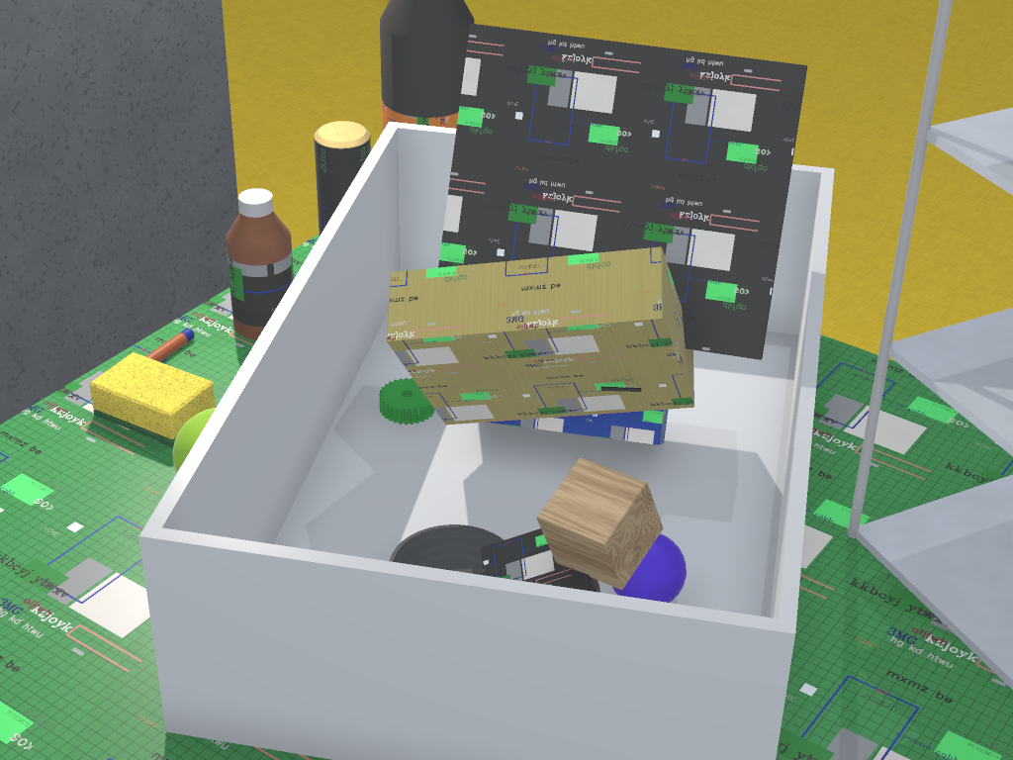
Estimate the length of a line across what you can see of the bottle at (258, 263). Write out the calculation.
Actual span ≈ 5.6 cm
Opposite edges: (229, 266), (292, 261)
Apparent span = sqrt((292 - 229)^2 + (266 - 261)^2) = 63 px
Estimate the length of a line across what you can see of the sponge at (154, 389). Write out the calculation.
Actual span ≈ 6.3 cm
Opposite edges: (138, 431), (164, 364)
Apparent span = sqrt((164 - 138)^2 + (431 - 364)^2) = 72 px
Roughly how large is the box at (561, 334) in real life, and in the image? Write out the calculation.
Actual span ≈ 21.5 cm
Opposite edges: (391, 347), (682, 326)
Apparent span = sqrt((682 - 391)^2 + (347 - 326)^2) = 292 px
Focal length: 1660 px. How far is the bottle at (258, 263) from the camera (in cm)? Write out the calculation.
Distance from the camera = focal length * actual span / apparent span = 1660 * 5.6 / 63 = 147.6 cm
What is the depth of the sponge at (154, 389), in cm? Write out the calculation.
Distance from the camera = focal length * actual span / apparent span = 1660 * 6.3 / 72 = 145.2 cm
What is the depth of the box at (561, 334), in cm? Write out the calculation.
Distance from the camera = focal length * actual span / apparent span = 1660 * 21.5 / 292 = 122.2 cm
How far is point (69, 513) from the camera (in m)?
1.30
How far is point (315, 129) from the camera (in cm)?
372.1
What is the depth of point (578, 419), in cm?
133.5
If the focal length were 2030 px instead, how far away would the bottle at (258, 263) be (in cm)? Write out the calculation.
Distance from the camera = focal length * actual span / apparent span = 2030 * 5.6 / 63 = 180.4 cm
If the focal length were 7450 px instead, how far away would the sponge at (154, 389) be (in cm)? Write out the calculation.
Distance from the camera = focal length * actual span / apparent span = 7450 * 6.3 / 72 = 651.9 cm
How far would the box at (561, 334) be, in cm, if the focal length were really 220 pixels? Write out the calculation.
Distance from the camera = focal length * actual span / apparent span = 220 * 21.5 / 292 = 16.2 cm
